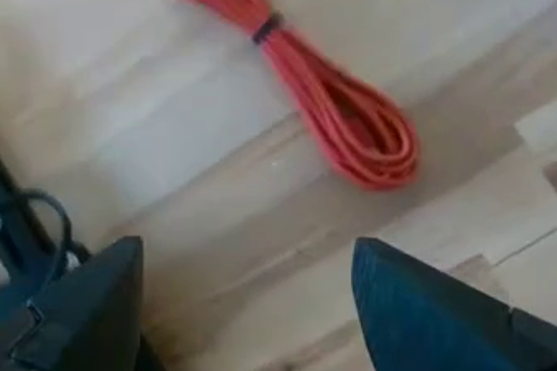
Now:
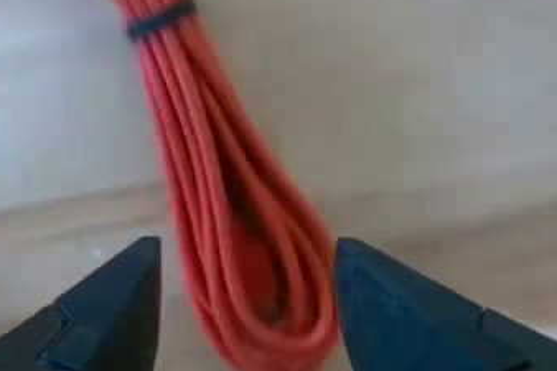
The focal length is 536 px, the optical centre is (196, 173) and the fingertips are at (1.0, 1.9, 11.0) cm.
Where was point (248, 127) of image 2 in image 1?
[335, 65]
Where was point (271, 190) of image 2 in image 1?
[357, 86]
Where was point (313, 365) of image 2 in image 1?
[410, 167]
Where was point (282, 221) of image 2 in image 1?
[368, 104]
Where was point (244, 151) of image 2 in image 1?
[335, 72]
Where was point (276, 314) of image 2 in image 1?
[379, 148]
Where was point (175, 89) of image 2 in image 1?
[289, 61]
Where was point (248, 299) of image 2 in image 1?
[362, 144]
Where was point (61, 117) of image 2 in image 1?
[235, 97]
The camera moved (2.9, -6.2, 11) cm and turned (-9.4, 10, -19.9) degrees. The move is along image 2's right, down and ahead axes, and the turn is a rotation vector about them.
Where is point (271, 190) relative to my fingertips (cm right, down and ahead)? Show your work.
Same point in image 1: (357, 86)
Lens distortion: small
With the camera's turn undone = (357, 86) rotated by (9.4, -10, 19.9) degrees = (299, 44)
Parallax in y = 44 - 190 = -146 px
Pixels from centre = 44 - 173 = -129 px
Depth = (focal length · move down - pixels from centre · move ahead) / parallax = (536 · (-6.2) - (-129) · 11) / (-146) = (-3323.2 - (-1419)) / (-146) = -1904.2 / (-146) = 13.0 cm
Right of the camera = (x - centre x) · depth / focal length = (271 - 196) · 13.0 / 536 = 1.8 cm
Down from the camera = (y - centre y) · depth / focal length = (190 - 173) · 13.0 / 536 = 0.4 cm
Offset = (right, down, depth) - fingertips = (1.8, 0.4, 13.0) - (1.0, 1.9, 11.0) = (0.8, -1.5, 2.0) cm
Between the fingers? no
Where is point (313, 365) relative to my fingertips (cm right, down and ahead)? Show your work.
Same point in image 1: (410, 167)
Lens distortion: small
With the camera's turn undone = (410, 167) rotated by (9.4, -10, 19.9) degrees = (315, 137)
Parallax in y = 137 - 365 = -228 px
Pixels from centre = 137 - 173 = -36 px
Depth = (focal length · move down - pixels from centre · move ahead) / parallax = (536 · (-6.2) - (-36) · 11) / (-228) = (-3323.2 - (-396)) / (-228) = -2927.2 / (-228) = 12.8 cm
Right of the camera = (x - centre x) · depth / focal length = (313 - 196) · 12.8 / 536 = 2.8 cm
Down from the camera = (y - centre y) · depth / focal length = (365 - 173) · 12.8 / 536 = 4.6 cm
Offset = (right, down, depth) - fingertips = (2.8, 4.6, 12.8) - (1.0, 1.9, 11.0) = (1.8, 2.7, 1.8) cm
Between the fingers? no
